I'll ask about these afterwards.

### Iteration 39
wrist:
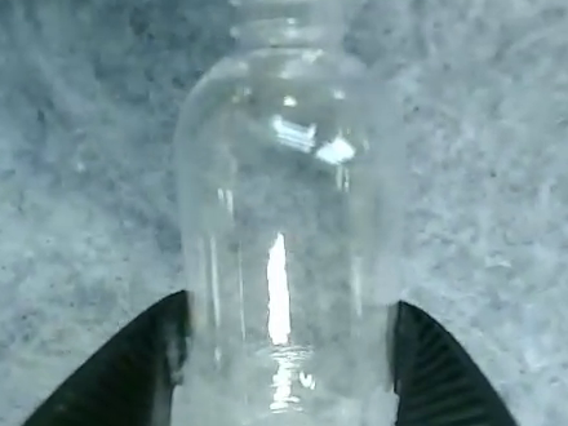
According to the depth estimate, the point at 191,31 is one hundred thirteen millimetres from the camera.
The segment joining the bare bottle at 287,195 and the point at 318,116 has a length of seventeen millimetres.
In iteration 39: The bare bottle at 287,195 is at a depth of one hundred seventeen millimetres.

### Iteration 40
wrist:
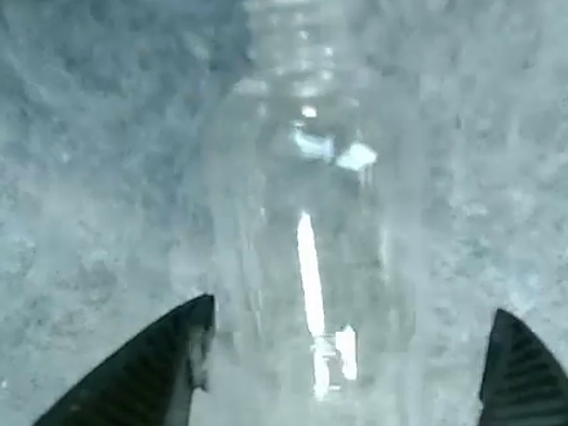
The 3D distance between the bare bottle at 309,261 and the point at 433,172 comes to thirty-six millimetres.
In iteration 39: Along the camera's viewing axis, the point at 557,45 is one hundred thirteen millimetres out.
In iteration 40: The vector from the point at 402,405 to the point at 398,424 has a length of seven millimetres.

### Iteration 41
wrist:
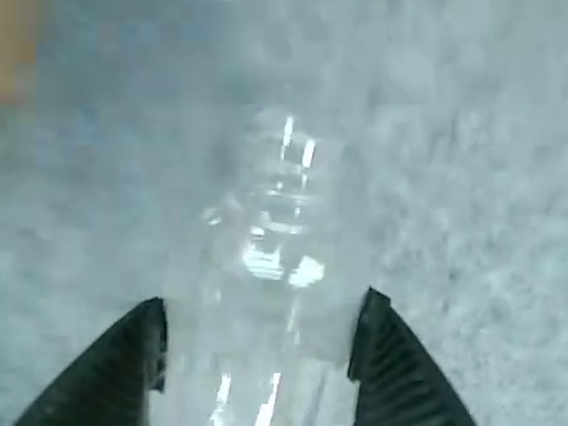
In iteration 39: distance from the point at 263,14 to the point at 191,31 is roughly fifteen millimetres
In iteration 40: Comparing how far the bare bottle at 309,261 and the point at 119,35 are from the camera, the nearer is the point at 119,35.
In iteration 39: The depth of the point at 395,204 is one hundred twenty-two millimetres.
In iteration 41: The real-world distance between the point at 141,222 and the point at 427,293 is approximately one hundred one millimetres.
